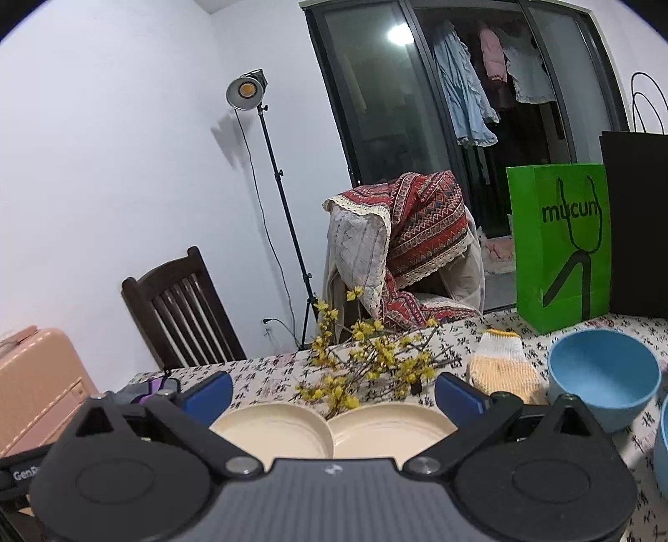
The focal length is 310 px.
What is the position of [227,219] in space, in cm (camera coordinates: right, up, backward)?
(-53.4, 40.8, -145.2)

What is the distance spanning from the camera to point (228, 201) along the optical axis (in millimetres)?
1477

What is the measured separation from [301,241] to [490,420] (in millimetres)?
1722

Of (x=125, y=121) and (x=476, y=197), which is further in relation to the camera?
(x=476, y=197)

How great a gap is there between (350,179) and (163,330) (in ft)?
4.527

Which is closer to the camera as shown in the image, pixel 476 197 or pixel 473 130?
pixel 473 130

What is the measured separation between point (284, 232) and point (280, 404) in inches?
57.54

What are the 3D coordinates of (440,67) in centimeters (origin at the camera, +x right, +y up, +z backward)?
(88.7, 197.1, -195.1)

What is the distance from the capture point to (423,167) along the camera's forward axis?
70.30 inches

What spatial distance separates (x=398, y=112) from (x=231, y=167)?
1.075 metres

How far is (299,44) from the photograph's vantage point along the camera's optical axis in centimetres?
142.2

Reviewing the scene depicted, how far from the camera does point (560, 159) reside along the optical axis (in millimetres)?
2728

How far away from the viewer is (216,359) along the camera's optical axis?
3.413ft

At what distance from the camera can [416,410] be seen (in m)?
0.349

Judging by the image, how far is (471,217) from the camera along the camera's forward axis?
3.425ft

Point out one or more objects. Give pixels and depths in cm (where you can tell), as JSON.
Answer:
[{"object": "green paper bag", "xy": [560, 246], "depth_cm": 38.9}, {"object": "knitted glove", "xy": [501, 363], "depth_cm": 39.4}, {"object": "blue bowl", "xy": [603, 375]}]

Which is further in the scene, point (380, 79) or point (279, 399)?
point (380, 79)

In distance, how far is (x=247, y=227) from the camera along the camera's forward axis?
5.463ft
